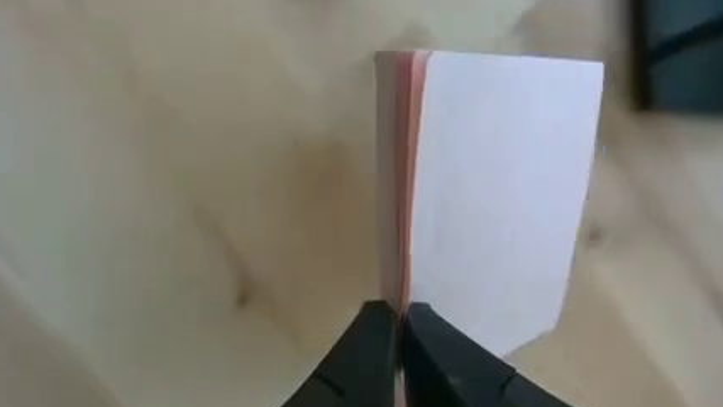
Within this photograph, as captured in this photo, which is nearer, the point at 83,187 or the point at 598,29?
the point at 83,187

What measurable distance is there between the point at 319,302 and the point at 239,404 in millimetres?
35

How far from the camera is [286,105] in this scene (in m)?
0.158

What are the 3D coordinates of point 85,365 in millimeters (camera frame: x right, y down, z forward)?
(-69, 40, 135)

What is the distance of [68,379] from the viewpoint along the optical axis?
5.24 inches

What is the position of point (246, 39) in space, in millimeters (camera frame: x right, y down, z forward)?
(-32, -45, 156)

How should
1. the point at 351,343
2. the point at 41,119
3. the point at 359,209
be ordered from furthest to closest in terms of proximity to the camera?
the point at 359,209
the point at 41,119
the point at 351,343

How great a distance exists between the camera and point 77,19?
0.465ft

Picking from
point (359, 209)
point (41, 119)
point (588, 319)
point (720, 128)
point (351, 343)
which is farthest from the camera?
point (720, 128)

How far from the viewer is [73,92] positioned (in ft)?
0.458

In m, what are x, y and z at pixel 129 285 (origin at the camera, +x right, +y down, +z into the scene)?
(-0.060, 0.021, 0.140)

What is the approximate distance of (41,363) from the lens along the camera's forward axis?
131mm

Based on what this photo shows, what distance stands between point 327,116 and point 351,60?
19 mm

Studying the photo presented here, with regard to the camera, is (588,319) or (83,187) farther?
(588,319)

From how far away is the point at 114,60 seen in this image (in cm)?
14.4

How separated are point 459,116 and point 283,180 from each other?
0.063 m

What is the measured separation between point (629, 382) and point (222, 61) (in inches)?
6.72

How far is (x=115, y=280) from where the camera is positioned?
0.456 feet

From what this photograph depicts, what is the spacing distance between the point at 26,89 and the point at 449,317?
0.116 meters

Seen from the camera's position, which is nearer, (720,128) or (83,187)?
(83,187)

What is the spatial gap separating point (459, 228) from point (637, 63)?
5.13 inches

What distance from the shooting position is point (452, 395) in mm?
72

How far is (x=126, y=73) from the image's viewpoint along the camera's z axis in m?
0.144
